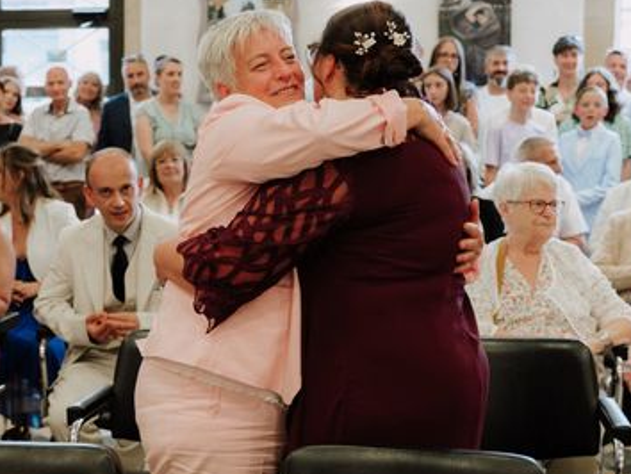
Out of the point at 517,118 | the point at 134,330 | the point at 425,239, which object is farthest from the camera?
the point at 517,118

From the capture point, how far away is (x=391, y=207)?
77.3 inches

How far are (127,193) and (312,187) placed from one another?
209 centimetres

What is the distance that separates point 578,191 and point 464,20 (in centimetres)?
370

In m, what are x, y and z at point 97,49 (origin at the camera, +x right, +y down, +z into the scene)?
(-1.94, -1.67, 10.79)

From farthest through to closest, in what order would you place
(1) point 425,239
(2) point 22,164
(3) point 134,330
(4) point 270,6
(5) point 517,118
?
(4) point 270,6
(5) point 517,118
(2) point 22,164
(3) point 134,330
(1) point 425,239

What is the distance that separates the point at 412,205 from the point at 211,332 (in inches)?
15.7

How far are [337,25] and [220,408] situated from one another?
67cm

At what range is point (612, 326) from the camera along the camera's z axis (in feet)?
12.5

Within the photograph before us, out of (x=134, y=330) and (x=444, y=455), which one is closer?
(x=444, y=455)

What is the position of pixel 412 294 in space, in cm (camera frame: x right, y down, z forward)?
(16, 9, 199)

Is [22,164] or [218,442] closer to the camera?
[218,442]

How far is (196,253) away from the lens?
6.56 feet

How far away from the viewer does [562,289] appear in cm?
384

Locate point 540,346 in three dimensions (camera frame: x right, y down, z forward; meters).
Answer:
(0.57, 0.28, 3.09)

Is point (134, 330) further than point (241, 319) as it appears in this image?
Yes

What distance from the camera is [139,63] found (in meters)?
8.01

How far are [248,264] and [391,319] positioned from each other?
248mm

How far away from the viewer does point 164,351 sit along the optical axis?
2.08 meters

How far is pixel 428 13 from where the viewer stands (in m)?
9.94

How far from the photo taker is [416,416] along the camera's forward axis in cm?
206

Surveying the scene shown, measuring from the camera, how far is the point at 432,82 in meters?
6.74

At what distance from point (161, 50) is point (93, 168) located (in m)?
6.56
